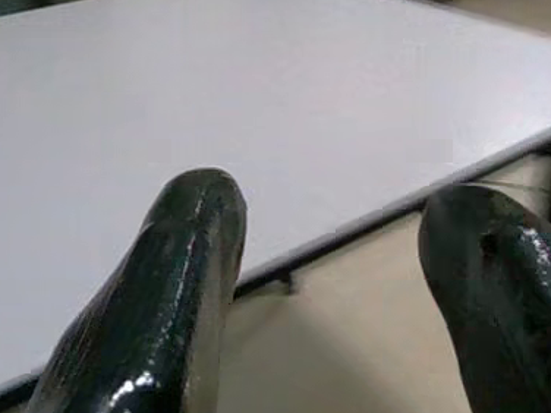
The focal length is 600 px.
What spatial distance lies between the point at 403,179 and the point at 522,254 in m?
0.338

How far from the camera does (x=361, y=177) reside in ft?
1.342

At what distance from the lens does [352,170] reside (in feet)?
1.368

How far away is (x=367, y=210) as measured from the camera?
37.9 centimetres

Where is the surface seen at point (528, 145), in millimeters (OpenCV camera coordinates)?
(188, -45, 435)

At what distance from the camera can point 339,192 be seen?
1.297 ft

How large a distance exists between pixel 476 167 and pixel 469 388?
352 mm

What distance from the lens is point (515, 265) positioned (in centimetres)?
7.2

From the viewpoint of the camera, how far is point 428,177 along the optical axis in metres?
0.405

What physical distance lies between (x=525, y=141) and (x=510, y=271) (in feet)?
1.316

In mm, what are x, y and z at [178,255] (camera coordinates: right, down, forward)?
(-12, 6, 74)

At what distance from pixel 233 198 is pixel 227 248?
11 mm

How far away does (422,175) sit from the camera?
16.02 inches

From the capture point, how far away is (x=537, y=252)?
0.072m

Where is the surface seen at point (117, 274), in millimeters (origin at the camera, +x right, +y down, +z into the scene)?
(-19, 8, 72)

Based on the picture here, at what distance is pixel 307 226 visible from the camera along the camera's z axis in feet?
1.205
